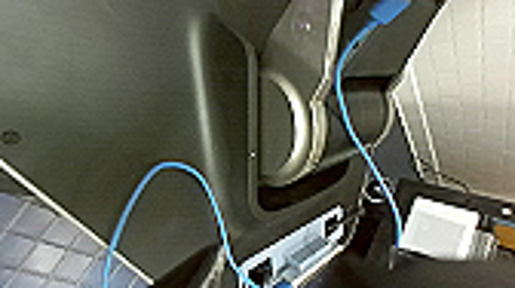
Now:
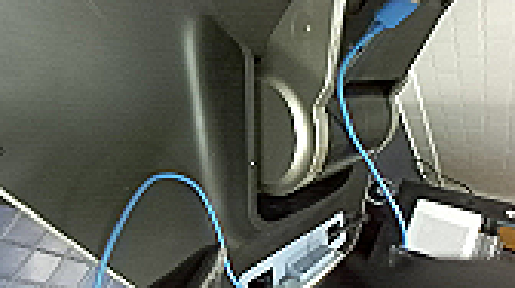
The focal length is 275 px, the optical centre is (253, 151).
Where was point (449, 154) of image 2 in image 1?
[446, 153]
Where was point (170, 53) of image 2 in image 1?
[175, 49]
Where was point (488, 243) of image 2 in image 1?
[485, 239]
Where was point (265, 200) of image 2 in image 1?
[265, 191]
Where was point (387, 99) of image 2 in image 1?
[384, 95]
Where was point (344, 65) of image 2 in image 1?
[341, 61]
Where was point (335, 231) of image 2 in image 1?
[332, 225]
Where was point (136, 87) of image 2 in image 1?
[143, 80]
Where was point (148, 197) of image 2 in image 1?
[154, 186]
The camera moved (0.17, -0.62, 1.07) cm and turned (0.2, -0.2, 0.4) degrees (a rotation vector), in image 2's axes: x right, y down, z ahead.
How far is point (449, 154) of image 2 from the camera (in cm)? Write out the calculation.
Same point in image 1: (446, 153)
Lens distortion: small
With the camera's turn undone = (446, 153) rotated by (-0.2, 0.2, -0.4) degrees = (447, 153)
Parallax in x = 447 - 449 = -2 px, too small to triangulate
Depth by eye ~ 157.6 cm
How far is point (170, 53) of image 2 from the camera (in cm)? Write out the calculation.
Same point in image 1: (175, 49)
Lens distortion: small
With the camera's turn undone = (175, 49) rotated by (-0.2, 0.2, -0.4) degrees = (175, 51)
Parallax in x = 175 - 170 = 5 px, too small to triangulate
Depth by eye ~ 23.6 cm
